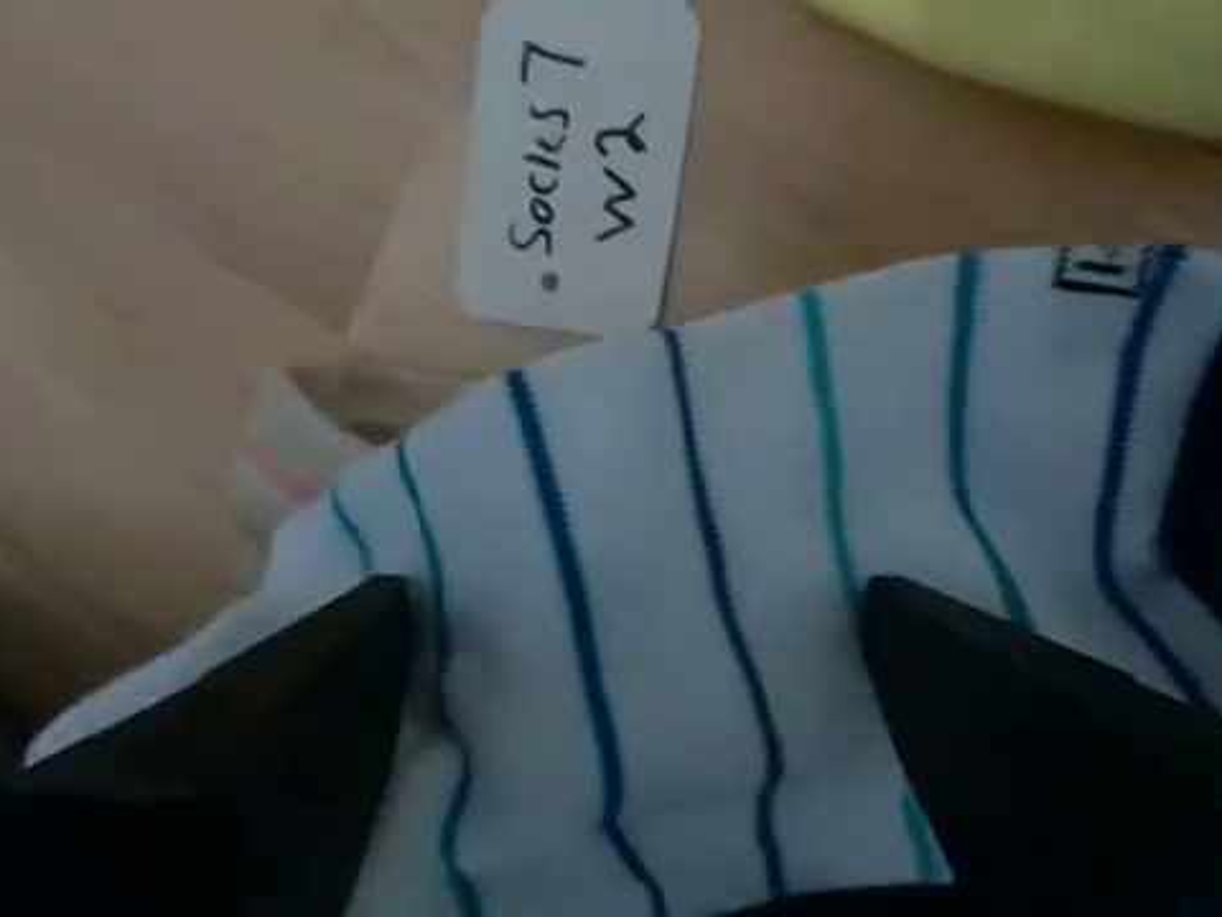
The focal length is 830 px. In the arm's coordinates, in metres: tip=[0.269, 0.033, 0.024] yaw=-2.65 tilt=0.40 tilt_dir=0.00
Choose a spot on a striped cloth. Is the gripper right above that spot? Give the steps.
Striped cloth: at (640, 518)
Going straight down, the gripper lands at: (652, 603)
Error right in the picture ≈ -0.002 m
Error up in the picture ≈ 0.011 m
Picture right, in the arm's axes = (cos(yaw), sin(yaw)) = (cos(-2.65), sin(-2.65)) = (-0.882, -0.472)
Picture up, in the arm's axes = (-sin(yaw), cos(yaw)) = (0.472, -0.882)
Move = error right × picture right + error up × picture up = -0.002 × (-0.882, -0.472) + 0.011 × (0.472, -0.882) = (0.007, -0.009) m
Target = tip + move = (0.269, 0.033) + (0.007, -0.009) = (0.276, 0.024) m
Distance to move = √(0.007² + (-0.009)²) = 0.011 m
Lined up (within 0.02 m)? 0.011 < 0.02, so yes
